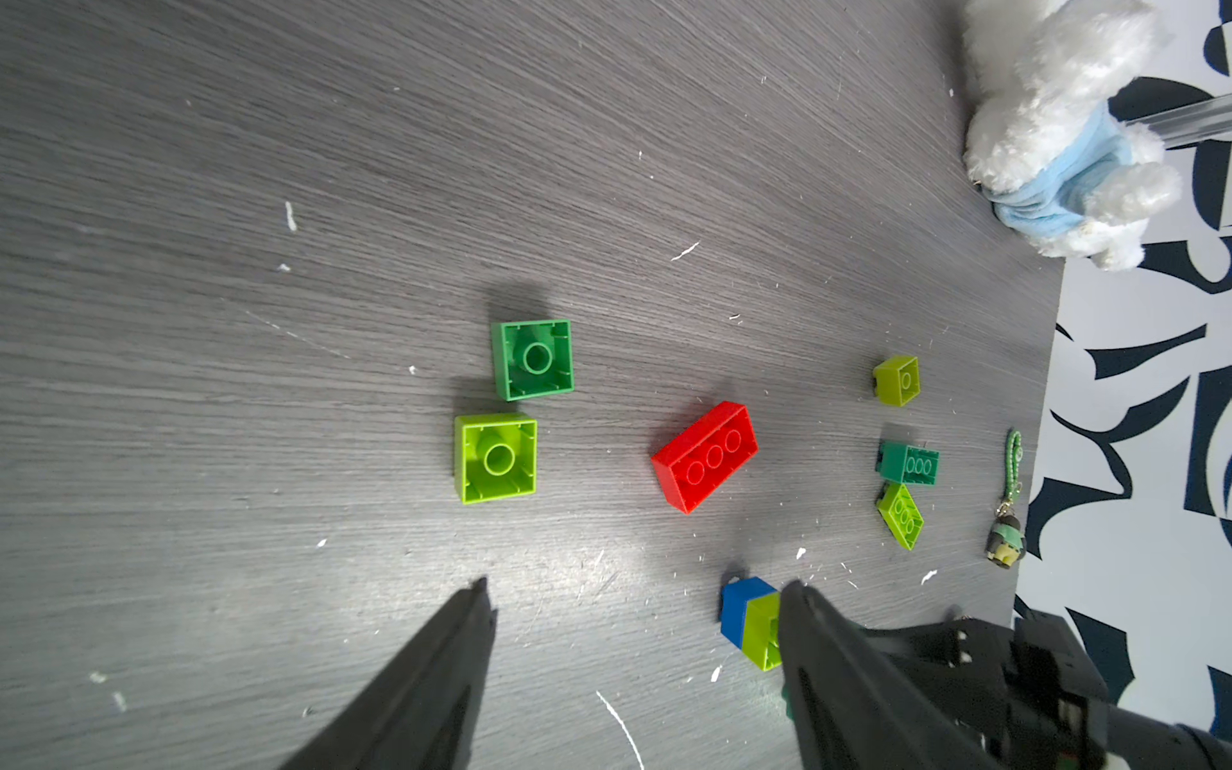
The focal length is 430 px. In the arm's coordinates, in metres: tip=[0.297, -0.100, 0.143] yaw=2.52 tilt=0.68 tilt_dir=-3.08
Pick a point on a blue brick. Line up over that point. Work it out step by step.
Blue brick: at (751, 589)
Spot straight below the gripper: (493, 482)
Error right in the picture ≈ 0.171 m
Error up in the picture ≈ -0.099 m
Picture right, in the arm's axes = (cos(yaw), sin(yaw)) = (cos(2.52), sin(2.52)) = (-0.813, 0.582)
Picture up, in the arm's axes = (-sin(yaw), cos(yaw)) = (-0.582, -0.813)
Move = error right · picture right + error up · picture up = 0.171 · (-0.813, 0.582) + (-0.099) · (-0.582, -0.813) = (-0.081, 0.180) m
Target = tip + move = (0.297, -0.100) + (-0.081, 0.180) = (0.216, 0.080) m
Distance to move = √((-0.081)² + 0.180²) = 0.197 m
Lined up before the move (within 0.02 m)? 0.197 ≥ 0.02, so no
